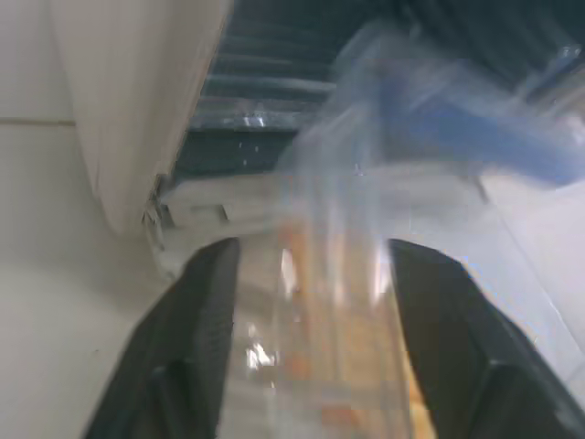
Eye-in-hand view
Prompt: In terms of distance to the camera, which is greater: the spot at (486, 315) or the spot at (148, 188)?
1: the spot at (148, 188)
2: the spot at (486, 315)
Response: 1

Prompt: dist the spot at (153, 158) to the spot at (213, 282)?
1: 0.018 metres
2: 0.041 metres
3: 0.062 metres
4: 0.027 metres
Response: 3

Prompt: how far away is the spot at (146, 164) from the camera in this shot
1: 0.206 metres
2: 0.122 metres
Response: 2

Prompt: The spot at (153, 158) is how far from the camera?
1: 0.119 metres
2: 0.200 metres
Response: 1

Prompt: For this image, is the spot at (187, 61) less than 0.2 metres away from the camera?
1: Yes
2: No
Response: 1

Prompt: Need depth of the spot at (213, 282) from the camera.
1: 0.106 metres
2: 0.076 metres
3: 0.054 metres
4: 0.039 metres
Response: 2

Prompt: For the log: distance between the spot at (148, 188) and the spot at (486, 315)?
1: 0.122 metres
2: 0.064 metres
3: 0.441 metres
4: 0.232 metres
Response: 1

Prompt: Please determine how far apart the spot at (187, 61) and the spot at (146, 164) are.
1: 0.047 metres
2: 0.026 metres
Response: 1

